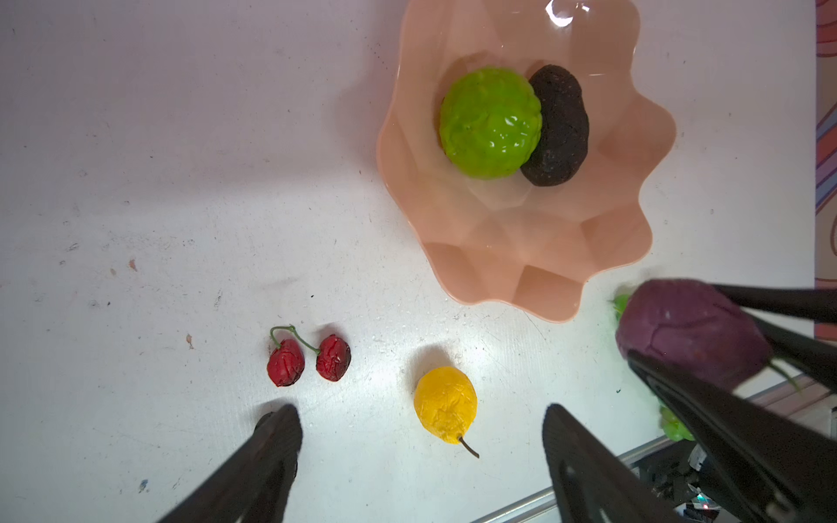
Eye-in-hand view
To push the bumpy lime-green ball away from the gripper, which side of it should your hand go on, left or right, as seen from the camera?
A) right
B) left
B)
Reading the image line by line, starting at the top like a page of text, which of the bumpy lime-green ball or the wrinkled yellow fruit located at (446, 395) comes later?
A) the bumpy lime-green ball
B) the wrinkled yellow fruit
B)
